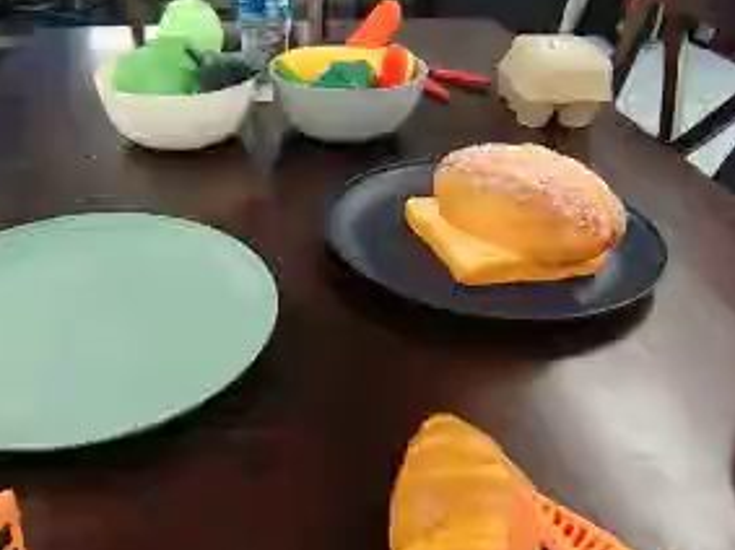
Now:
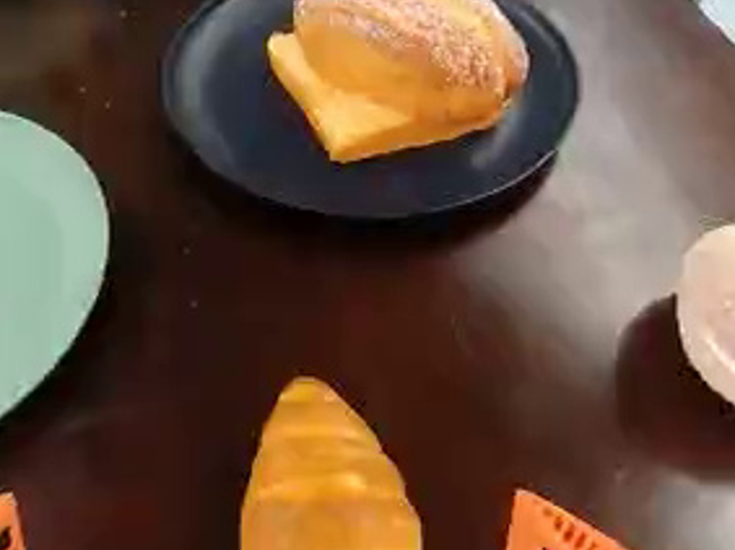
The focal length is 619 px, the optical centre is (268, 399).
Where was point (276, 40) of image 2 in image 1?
[413, 200]
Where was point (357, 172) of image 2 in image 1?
[478, 291]
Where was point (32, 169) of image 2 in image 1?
[216, 261]
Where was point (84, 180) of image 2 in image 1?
[259, 270]
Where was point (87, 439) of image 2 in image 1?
[245, 447]
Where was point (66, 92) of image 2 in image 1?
[241, 222]
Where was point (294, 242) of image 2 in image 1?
[425, 334]
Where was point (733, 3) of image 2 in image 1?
out of view
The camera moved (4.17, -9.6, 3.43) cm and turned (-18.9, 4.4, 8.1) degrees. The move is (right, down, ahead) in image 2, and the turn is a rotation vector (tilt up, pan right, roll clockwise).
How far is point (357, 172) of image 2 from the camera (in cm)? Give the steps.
Same point in image 1: (478, 291)
Lens distortion: small
Corrected for the turn = (478, 291) rotated by (18.9, -4.4, -8.1) degrees = (415, 35)
Shift in y = 35 - 172 = -137 px
Pixels from centre = 35 - 399 = -364 px
Depth = (focal length * move down - pixels from centre * move ahead) / shift = (619 * (-9.6) - (-364) * 3.43) / (-137) = (-5942.4 - (-1248.52)) / (-137) = -4693.88 / (-137) = 34.3 cm
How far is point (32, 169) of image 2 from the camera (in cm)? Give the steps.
Same point in image 1: (216, 261)
Lens distortion: small
Corrected for the turn = (216, 261) rotated by (18.9, -4.4, -8.1) degrees = (119, 32)
Shift in y = 32 - 169 = -137 px
Pixels from centre = 32 - 399 = -367 px
Depth = (focal length * move down - pixels from centre * move ahead) / shift = (619 * (-9.6) - (-367) * 3.43) / (-137) = (-5942.4 - (-1258.81)) / (-137) = -4683.59 / (-137) = 34.2 cm
